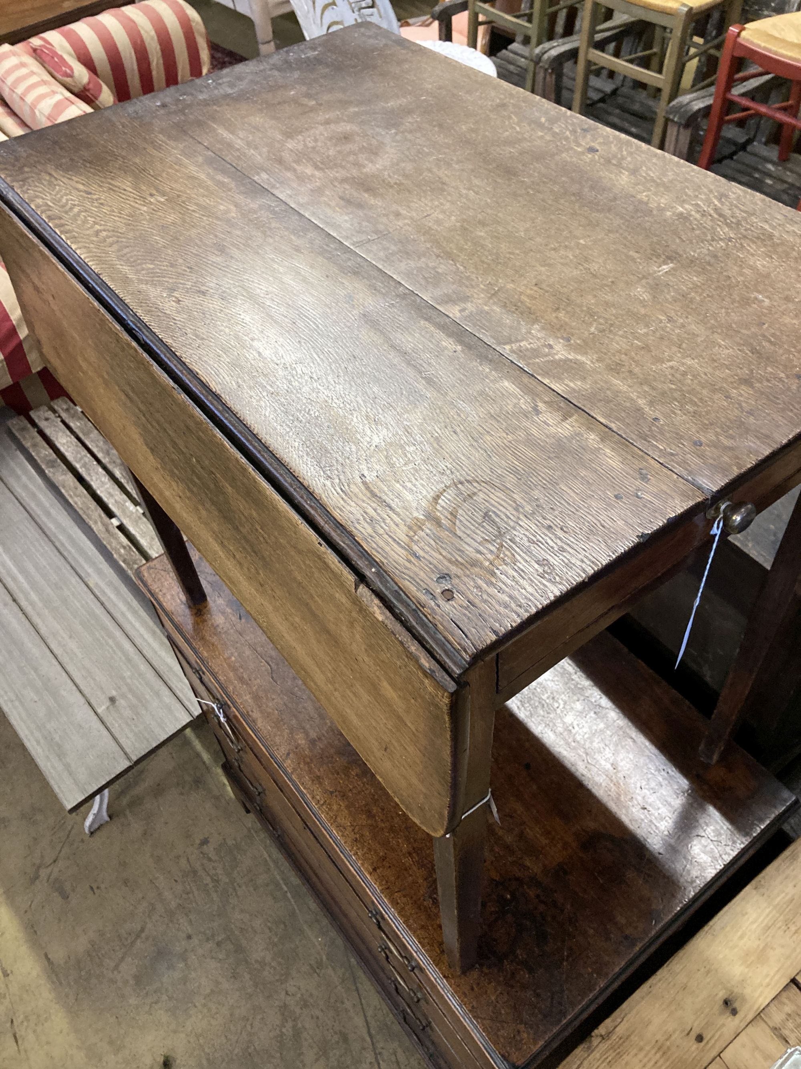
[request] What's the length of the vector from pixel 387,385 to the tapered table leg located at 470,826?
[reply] 2.4ft.
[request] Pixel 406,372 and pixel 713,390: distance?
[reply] 1.6ft.
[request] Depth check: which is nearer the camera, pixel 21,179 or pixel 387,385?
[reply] Pixel 387,385.
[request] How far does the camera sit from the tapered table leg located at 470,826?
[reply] 6.0ft.
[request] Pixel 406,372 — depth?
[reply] 6.1ft.
